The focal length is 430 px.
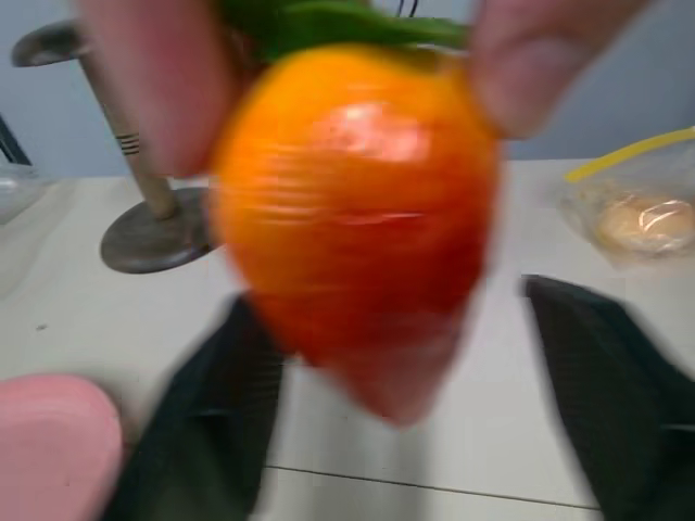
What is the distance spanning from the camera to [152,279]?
42.6 centimetres

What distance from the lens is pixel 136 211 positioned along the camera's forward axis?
0.490 metres

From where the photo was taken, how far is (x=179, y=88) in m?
0.064

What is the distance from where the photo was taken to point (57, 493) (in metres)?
0.265

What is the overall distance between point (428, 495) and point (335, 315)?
21.6cm

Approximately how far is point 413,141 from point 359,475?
24.1 cm

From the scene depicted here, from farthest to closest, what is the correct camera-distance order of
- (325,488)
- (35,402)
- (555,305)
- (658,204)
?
(658,204), (35,402), (325,488), (555,305)

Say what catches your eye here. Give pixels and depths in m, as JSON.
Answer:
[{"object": "fruit", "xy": [358, 238], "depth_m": 0.060}]

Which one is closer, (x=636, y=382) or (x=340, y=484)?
(x=636, y=382)

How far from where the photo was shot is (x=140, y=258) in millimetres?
433

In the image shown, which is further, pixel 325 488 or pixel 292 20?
pixel 325 488

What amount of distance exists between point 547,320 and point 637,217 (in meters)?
0.362

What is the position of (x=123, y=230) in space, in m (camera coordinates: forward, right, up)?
(0.466, -0.240, 0.032)

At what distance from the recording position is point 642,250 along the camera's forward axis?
36.6 centimetres

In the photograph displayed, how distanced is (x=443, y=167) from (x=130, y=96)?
0.049 meters

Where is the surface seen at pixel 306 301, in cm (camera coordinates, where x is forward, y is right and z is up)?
(6.5, -0.5, -0.6)

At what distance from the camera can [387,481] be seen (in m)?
0.247

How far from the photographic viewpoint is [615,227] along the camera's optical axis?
0.379 m
